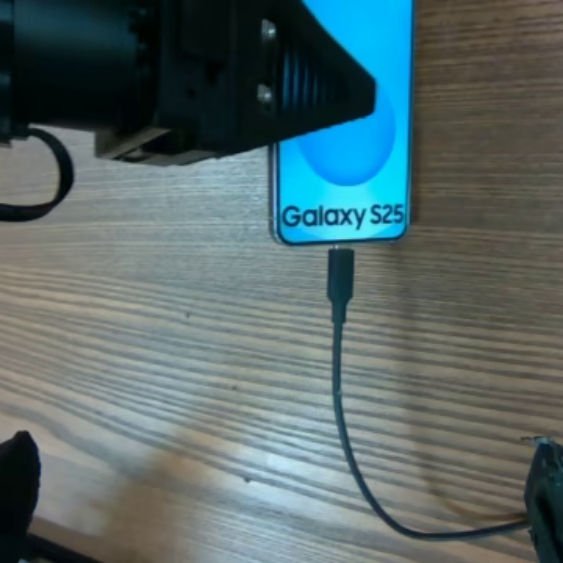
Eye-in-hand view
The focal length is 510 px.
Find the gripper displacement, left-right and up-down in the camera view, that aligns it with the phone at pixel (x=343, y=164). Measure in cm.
2.6 right; 2.3 up

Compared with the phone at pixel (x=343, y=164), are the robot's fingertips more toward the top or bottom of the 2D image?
bottom

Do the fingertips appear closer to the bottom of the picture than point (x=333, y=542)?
no

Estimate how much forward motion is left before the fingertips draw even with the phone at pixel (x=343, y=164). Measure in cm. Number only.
16.2

